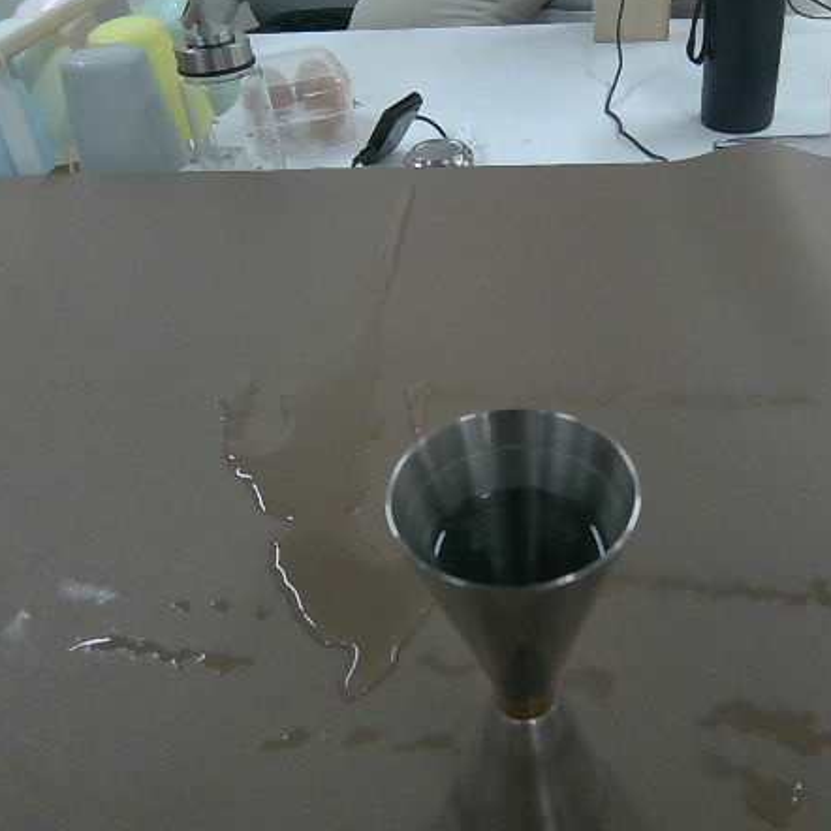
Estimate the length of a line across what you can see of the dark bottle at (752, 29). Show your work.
Real size ≈ 6.9 cm
Opposite edges: (704, 25), (781, 32)
Apparent size = √((781 − 704)² + (32 − 25)²) = 77 px
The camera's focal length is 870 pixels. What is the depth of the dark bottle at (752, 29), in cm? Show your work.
Depth = focal length × real size / apparent size = 870 × 6.9 / 77 = 78.0 cm
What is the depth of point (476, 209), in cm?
51.4
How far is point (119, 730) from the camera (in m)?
0.257
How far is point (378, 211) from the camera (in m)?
0.518
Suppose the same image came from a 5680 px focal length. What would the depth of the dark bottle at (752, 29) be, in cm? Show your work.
Depth = focal length × real size / apparent size = 5680 × 6.9 / 77 = 509.0 cm
